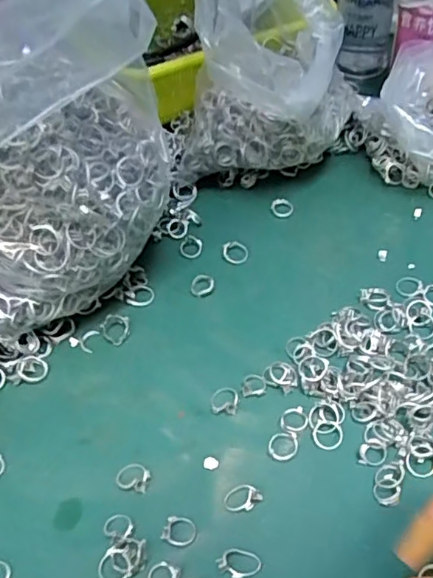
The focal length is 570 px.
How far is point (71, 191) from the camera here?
386 mm

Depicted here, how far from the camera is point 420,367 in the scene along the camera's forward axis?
0.414 metres

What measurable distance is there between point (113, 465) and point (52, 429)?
0.057 m

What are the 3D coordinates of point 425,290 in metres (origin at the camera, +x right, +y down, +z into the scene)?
(0.175, 0.001, 0.464)

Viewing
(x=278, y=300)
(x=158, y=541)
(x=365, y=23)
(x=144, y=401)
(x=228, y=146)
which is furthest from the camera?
(x=365, y=23)

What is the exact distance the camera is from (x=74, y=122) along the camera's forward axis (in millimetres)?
410

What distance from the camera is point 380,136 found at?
58.0 centimetres

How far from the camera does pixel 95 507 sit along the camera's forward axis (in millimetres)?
375

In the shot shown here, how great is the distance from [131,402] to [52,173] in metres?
0.168

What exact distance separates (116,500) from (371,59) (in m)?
0.596

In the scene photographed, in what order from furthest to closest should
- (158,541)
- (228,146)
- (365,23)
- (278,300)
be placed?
(365,23)
(228,146)
(278,300)
(158,541)

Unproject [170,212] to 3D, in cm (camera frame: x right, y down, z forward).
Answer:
(-4.1, -6.9, 55.0)

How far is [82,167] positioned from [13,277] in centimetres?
9.3

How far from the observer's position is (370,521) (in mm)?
344

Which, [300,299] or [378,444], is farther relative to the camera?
[300,299]

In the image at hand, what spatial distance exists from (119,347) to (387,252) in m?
0.245

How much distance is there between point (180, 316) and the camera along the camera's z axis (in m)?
0.482

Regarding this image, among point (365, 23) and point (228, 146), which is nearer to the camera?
point (228, 146)

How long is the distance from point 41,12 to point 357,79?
1.474 feet

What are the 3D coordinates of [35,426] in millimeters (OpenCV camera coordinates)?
(-132, 101, 422)

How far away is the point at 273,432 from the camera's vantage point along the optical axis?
395 mm

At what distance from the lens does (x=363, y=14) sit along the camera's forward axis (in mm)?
660

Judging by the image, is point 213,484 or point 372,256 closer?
point 213,484
